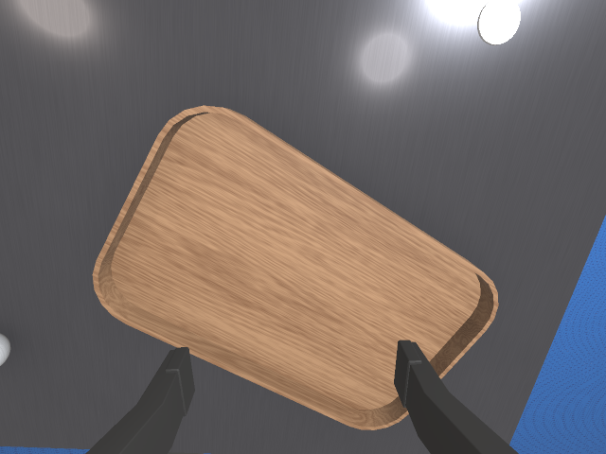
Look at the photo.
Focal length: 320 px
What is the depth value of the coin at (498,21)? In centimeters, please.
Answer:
About 18.8 cm from the camera.
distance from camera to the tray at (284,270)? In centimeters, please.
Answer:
Close to 23.1 cm.
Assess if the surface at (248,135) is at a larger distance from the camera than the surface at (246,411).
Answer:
No
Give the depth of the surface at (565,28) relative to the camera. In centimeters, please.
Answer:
About 19.3 cm.
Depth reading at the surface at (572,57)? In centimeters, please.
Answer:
Its depth is about 19.8 cm.
